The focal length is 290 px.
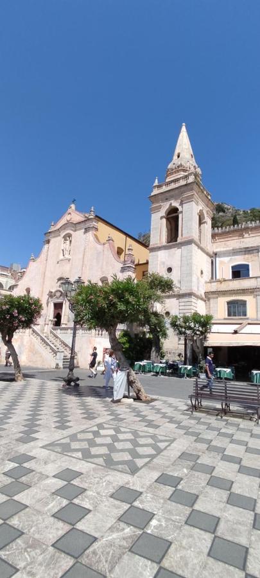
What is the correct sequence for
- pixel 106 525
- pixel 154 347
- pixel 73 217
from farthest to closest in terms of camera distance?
pixel 73 217 → pixel 154 347 → pixel 106 525

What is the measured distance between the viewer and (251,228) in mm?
27328

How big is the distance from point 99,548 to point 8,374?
1549cm

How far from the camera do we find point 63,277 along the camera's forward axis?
30922 mm

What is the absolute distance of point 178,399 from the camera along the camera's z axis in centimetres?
1035

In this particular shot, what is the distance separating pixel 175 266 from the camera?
25453mm

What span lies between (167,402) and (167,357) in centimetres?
1370

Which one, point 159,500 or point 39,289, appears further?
point 39,289

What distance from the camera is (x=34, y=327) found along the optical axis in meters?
26.6

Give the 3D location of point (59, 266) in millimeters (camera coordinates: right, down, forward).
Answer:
(-7856, -2464, 31844)

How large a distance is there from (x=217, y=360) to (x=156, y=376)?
25.6ft

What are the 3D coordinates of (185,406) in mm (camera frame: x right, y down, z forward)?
(1759, 3711, 9016)

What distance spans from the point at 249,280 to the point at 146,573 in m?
24.8

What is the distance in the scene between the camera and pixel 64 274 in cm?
3098

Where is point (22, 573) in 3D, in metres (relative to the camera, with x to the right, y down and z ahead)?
(-0.86, 2.28, 2.29)

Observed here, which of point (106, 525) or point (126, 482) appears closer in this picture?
point (106, 525)

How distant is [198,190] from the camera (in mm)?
26688

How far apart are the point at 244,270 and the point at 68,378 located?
20397mm

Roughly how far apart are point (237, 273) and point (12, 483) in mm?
26775

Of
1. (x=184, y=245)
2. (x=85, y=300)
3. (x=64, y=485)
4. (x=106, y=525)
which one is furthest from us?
(x=184, y=245)

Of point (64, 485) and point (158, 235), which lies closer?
point (64, 485)

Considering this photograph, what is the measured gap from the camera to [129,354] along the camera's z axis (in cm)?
2167

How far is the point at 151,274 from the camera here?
75.8ft
